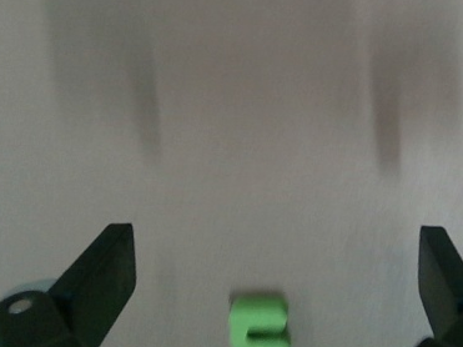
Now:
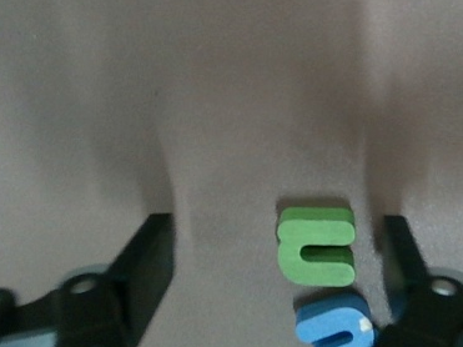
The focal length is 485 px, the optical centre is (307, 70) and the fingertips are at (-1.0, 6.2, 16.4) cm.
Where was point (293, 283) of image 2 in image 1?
out of view
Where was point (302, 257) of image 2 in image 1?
[248, 339]
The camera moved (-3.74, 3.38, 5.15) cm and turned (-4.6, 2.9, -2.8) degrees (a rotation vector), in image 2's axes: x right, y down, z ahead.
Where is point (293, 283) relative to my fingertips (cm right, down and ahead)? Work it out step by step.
In image 1: out of view, so can't triangulate
Depth ≈ 16.0 cm
Right of the camera = (x − centre x) × depth / focal length = (293 − 307) × 16.0 / 485 = -0.5 cm
Down from the camera = (y − centre y) × depth / focal length = (283 − 70) × 16.0 / 485 = 7.0 cm
Offset = (right, down, depth) − fingertips = (-0.5, 7.0, 16.0) − (-1.0, 6.2, 16.4) = (0.5, 0.8, -0.4) cm
Between the fingers? yes
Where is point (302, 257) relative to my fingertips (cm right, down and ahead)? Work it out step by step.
In image 1: (248, 339)
Lens distortion: small
With the camera's turn undone = (248, 339) rotated by (4.6, -2.9, 2.8) degrees = (214, 288)
Parallax in x = 214 − 302 = -88 px
Pixels from centre = 214 − 307 = -93 px
Depth = (focal length × move right − pixels from centre × move ahead) / parallax = (485 × (-3.74) − (-93) × 5.15) / (-88) = (-1813.9 − (-478.95)) / (-88) = -1334.95 / (-88) = 15.2 cm
Right of the camera = (x − centre x) × depth / focal length = (302 − 307) × 15.2 / 485 = -0.2 cm
Down from the camera = (y − centre y) × depth / focal length = (257 − 70) × 15.2 / 485 = 5.9 cm
Offset = (right, down, depth) − fingertips = (-0.2, 5.9, 15.2) − (-1.0, 6.2, 16.4) = (0.8, -0.3, -1.2) cm
Between the fingers? yes
